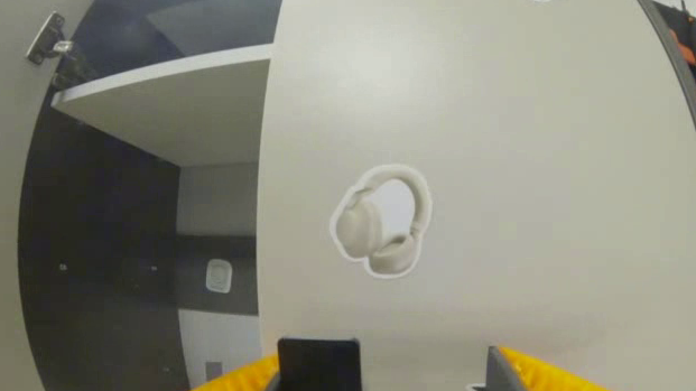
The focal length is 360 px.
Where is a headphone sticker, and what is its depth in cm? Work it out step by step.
Pixel: (373, 247)
Endpoints: (345, 192), (423, 241)
Apparent span = √((423 − 345)² + (241 − 192)²) = 92 px
Actual span ≈ 4.2 cm
Depth = focal length × actual span / apparent span = 360 × 4.2 / 92 = 16.4 cm
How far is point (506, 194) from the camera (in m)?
0.155
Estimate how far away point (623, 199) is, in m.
0.153
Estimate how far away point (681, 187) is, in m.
0.153
